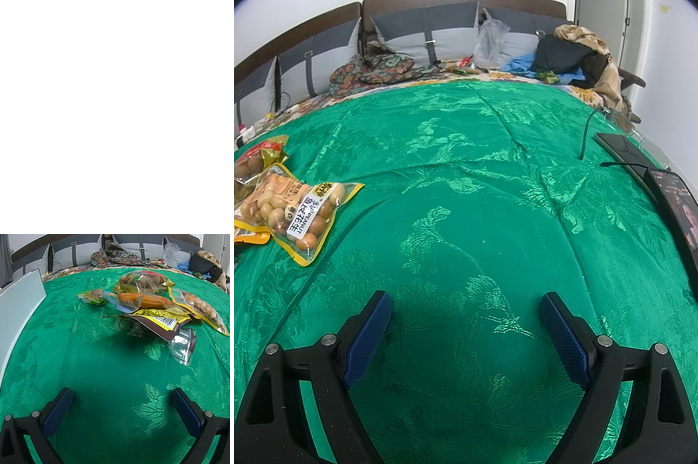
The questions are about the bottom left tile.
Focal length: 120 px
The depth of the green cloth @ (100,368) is 13 cm.
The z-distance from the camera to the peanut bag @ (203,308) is 16 cm.
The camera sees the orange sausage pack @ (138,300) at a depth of 12 cm.
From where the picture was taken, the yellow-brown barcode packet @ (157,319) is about 9 cm away.
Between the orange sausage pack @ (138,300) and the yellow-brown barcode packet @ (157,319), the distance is 5 cm.
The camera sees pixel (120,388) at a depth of 11 cm.
